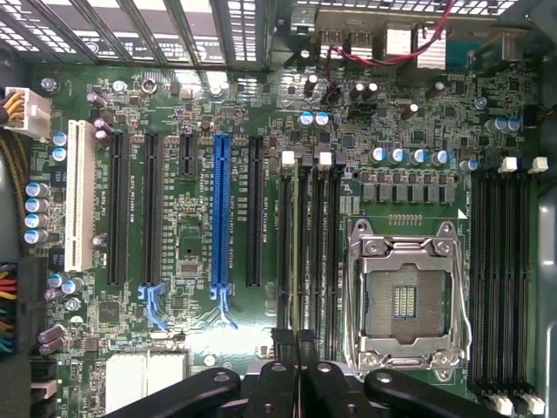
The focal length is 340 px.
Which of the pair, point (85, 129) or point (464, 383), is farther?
point (464, 383)

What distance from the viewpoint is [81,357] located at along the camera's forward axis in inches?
8.14

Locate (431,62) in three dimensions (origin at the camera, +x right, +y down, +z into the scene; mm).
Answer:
(87, -85, 192)

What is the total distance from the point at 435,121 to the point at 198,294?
0.19 meters

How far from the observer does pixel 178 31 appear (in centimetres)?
17.1

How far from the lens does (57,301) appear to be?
20.6cm

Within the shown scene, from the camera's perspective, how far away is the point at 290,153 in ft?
0.65

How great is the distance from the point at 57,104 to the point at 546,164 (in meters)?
0.31

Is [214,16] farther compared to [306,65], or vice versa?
[306,65]

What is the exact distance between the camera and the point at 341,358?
0.22 meters

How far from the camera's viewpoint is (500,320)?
0.22 metres

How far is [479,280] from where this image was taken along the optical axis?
0.725ft

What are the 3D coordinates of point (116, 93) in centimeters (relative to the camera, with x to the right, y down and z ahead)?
(-10.0, -7.4, 21.0)

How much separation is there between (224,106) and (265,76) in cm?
3.2

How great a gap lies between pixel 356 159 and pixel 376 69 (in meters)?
0.06

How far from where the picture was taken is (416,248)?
21.5 cm
